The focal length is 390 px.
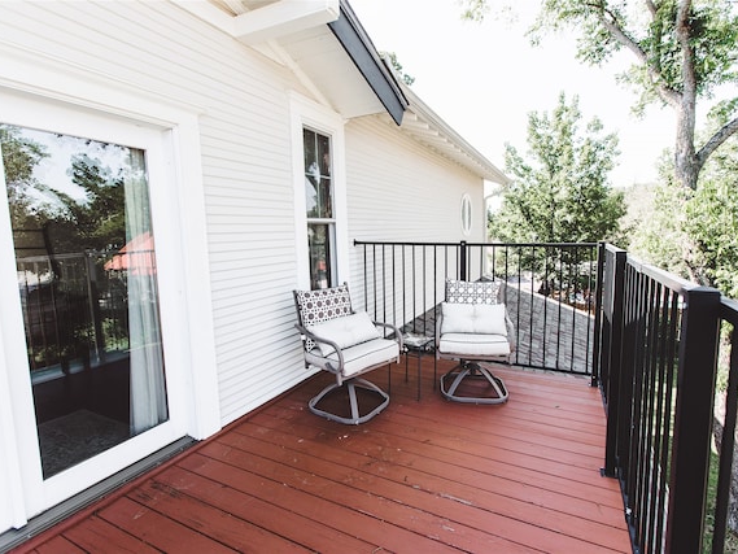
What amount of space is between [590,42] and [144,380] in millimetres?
12847

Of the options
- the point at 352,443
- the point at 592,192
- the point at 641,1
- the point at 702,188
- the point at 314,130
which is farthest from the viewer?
the point at 592,192

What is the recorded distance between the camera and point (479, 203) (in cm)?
1141

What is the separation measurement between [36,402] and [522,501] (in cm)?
248

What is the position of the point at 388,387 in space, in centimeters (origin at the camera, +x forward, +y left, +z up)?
(347, -18, -98)

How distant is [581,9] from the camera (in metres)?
9.70

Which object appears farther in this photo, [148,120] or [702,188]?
[702,188]

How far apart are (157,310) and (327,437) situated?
138cm

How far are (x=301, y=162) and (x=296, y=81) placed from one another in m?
0.72

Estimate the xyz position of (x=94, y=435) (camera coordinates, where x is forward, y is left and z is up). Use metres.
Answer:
(2.22, 1.54, -0.89)

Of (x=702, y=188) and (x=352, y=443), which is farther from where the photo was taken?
(x=702, y=188)

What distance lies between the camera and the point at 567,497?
78.7 inches

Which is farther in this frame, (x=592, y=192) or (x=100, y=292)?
(x=592, y=192)

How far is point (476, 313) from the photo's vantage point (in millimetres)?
3349

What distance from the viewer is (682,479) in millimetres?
961

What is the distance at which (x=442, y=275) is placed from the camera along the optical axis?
7.89 metres

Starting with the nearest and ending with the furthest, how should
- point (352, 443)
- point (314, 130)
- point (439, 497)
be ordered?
point (439, 497)
point (352, 443)
point (314, 130)

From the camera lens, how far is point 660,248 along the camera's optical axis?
7950mm

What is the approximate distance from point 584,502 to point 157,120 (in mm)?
3143

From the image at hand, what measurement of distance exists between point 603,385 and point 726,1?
10146 mm

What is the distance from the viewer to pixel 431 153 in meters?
6.96

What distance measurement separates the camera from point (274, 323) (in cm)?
332

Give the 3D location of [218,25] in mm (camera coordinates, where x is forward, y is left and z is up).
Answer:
(2699, 1028, 1725)
